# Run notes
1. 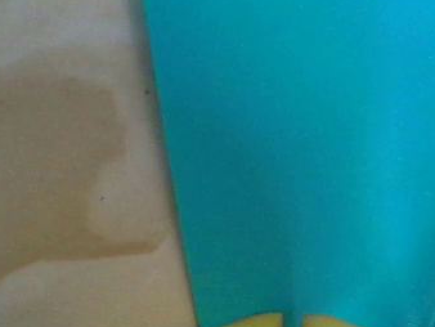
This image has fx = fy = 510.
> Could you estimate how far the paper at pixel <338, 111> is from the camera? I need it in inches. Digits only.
3.3
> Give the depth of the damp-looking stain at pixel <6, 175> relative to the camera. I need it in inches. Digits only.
2.4
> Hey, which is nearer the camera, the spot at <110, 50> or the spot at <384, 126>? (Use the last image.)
spot at <110, 50>
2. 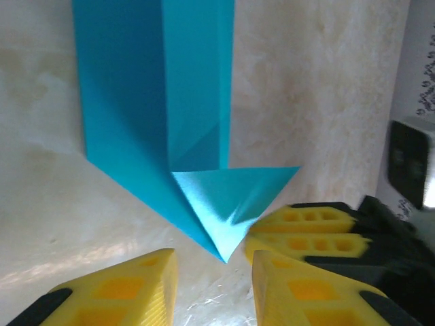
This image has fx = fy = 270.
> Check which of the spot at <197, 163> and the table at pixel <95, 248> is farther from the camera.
spot at <197, 163>
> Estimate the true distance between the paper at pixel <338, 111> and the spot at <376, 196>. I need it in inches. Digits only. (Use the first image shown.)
0.9
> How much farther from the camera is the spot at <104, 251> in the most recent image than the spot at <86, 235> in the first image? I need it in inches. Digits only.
2.6
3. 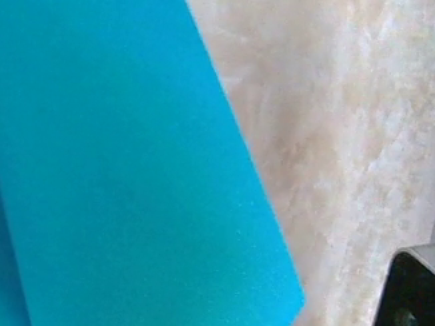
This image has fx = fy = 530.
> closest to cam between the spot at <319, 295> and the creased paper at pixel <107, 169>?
creased paper at pixel <107, 169>
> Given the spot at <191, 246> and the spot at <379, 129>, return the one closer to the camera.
spot at <191, 246>
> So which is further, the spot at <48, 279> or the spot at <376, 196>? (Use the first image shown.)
spot at <376, 196>
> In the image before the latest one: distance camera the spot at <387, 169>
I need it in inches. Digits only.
6.3
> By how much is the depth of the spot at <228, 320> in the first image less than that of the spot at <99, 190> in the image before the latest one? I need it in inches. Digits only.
1.7
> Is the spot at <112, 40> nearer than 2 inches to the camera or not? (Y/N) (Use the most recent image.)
N
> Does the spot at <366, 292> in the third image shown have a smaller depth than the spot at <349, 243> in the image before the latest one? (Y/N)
N
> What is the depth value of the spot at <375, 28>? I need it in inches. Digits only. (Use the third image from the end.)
3.3
